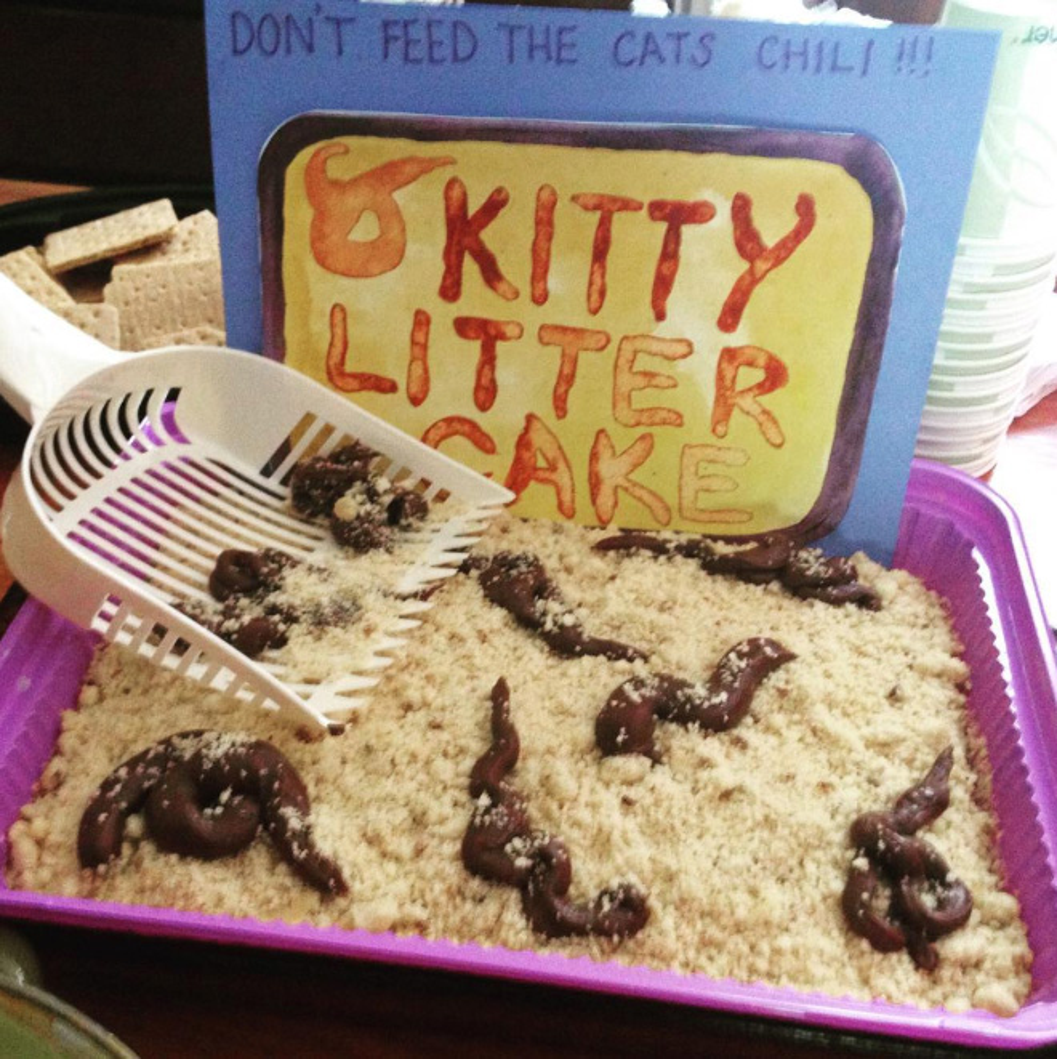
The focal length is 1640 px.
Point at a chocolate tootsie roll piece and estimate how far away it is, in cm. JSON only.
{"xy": [761, 566], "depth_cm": 58.6}
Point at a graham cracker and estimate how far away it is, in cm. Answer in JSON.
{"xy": [109, 236], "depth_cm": 72.6}
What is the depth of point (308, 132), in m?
0.544
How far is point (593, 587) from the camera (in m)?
0.588
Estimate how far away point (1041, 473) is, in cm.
66.3
